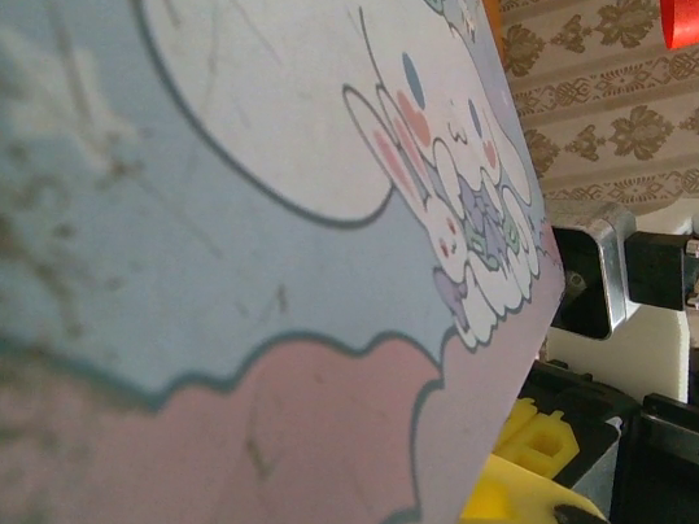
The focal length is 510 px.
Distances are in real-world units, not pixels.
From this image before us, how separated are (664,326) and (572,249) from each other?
43 mm

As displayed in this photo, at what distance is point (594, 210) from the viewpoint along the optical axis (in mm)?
159

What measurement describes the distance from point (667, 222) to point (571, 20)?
598 mm

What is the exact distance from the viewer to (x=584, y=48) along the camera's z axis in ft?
2.10

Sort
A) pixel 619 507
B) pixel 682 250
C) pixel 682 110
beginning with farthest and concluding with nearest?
pixel 682 110 → pixel 619 507 → pixel 682 250

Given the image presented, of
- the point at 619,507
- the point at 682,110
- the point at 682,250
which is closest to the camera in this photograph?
the point at 682,250

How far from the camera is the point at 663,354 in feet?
0.55

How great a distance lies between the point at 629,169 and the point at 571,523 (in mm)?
692

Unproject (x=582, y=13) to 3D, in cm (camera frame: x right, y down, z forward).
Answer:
(30.0, -31.9, 63.4)

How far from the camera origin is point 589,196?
26.33 inches

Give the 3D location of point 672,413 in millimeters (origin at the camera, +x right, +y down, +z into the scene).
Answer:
(107, 50, 160)

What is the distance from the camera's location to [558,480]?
0.14m

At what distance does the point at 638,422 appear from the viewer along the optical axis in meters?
0.16

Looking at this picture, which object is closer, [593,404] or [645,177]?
[593,404]

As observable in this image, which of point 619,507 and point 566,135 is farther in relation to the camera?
point 566,135

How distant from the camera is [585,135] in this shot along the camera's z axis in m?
0.66

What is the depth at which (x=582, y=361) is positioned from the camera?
7.33 inches

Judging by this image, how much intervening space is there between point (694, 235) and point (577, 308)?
0.04m

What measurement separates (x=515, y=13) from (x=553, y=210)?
2.012 feet

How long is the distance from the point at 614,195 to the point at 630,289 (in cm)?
56.8

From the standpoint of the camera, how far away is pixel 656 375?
17.0cm

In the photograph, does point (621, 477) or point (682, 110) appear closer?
point (621, 477)

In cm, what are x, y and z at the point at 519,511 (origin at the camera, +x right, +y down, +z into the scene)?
(2.2, 3.3, 6.4)
